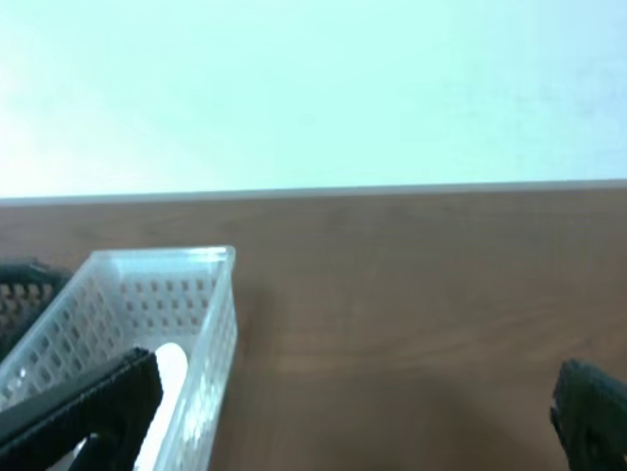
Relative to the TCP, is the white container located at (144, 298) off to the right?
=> No.
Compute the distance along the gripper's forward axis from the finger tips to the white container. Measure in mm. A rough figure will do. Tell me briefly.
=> 246 mm along the approach axis.
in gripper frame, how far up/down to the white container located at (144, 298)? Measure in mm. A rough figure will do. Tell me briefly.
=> It's 138 mm down in the gripper's frame.
